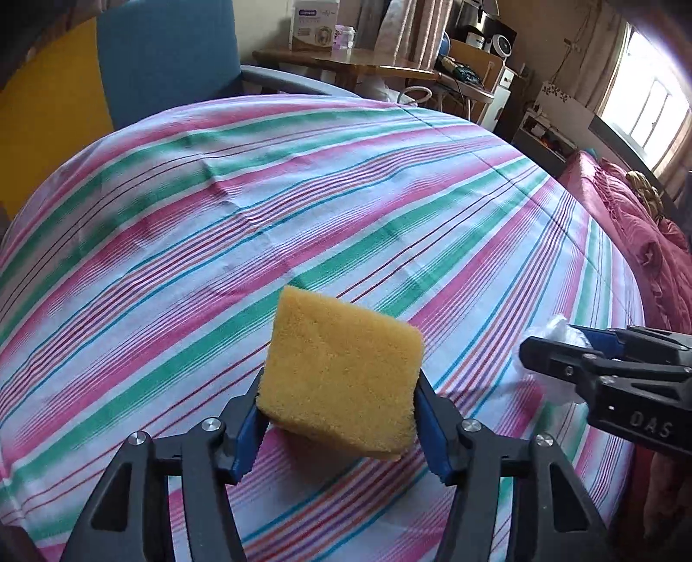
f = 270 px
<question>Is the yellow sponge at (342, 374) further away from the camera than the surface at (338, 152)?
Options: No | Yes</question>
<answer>No</answer>
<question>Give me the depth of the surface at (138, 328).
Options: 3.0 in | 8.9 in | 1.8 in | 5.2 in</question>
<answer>5.2 in</answer>
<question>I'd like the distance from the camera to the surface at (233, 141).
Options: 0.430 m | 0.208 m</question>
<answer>0.208 m</answer>
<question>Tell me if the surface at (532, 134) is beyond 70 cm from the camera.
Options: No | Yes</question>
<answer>Yes</answer>
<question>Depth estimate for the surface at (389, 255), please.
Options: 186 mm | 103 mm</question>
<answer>186 mm</answer>
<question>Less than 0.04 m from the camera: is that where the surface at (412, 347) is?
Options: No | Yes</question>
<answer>No</answer>
